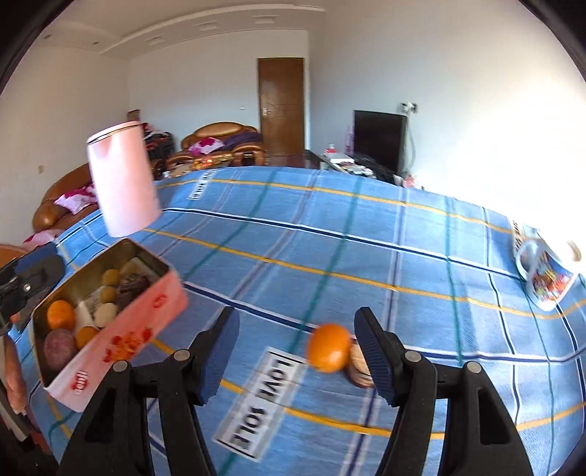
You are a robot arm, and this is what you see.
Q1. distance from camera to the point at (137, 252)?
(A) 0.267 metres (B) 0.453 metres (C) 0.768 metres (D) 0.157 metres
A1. (A)

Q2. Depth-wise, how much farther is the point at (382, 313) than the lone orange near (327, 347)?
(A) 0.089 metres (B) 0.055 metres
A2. (B)

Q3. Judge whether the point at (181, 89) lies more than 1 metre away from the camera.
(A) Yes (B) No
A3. (A)

